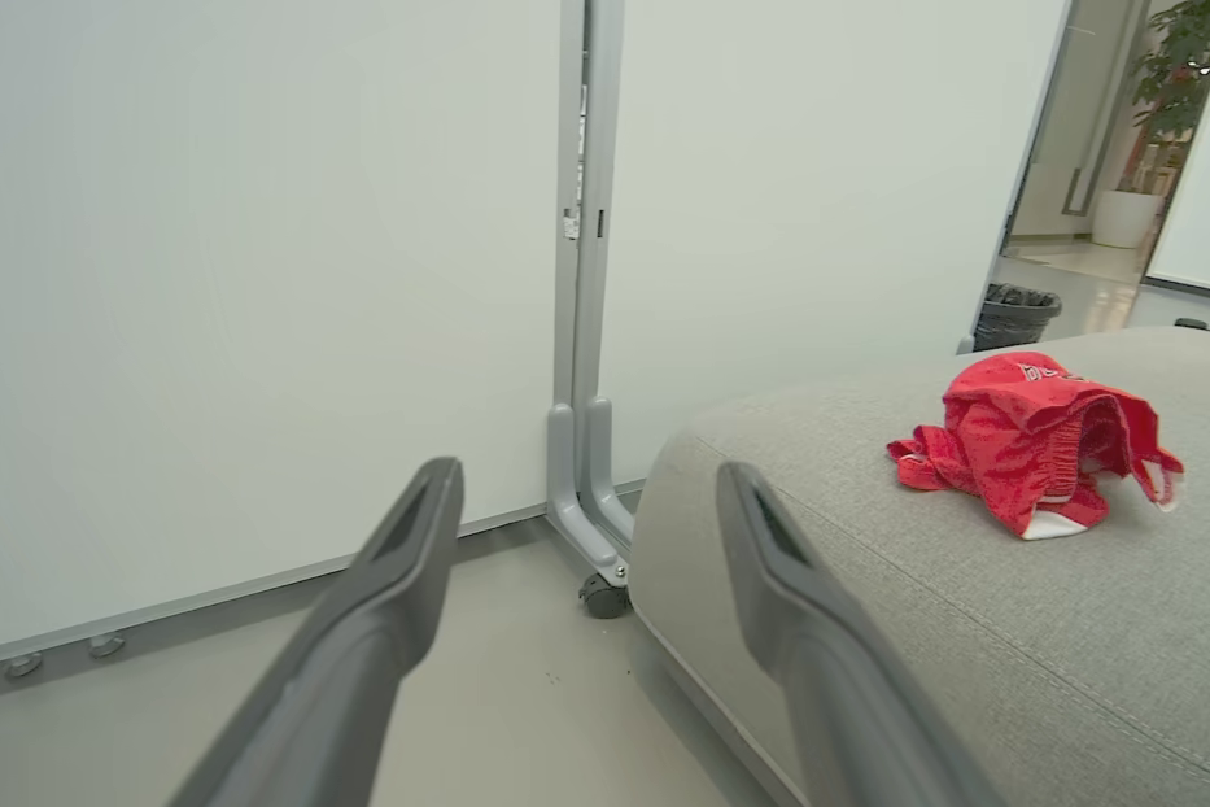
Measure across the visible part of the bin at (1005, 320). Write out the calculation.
Actual span ≈ 14.9 cm
Edge pixels: (978, 314), (1045, 329)
Span in the image = √((1045 − 978)² + (329 − 314)²) = 69 px
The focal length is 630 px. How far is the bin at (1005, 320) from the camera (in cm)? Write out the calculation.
Depth = focal length × actual span ÷ span in the image = 630 × 14.9 ÷ 69 = 136.0 cm
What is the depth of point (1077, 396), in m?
0.398
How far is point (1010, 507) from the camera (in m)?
0.420
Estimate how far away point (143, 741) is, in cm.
64.7
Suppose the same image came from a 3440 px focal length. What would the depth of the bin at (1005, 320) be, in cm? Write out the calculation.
Depth = focal length × actual span ÷ span in the image = 3440 × 14.9 ÷ 69 = 742.8 cm
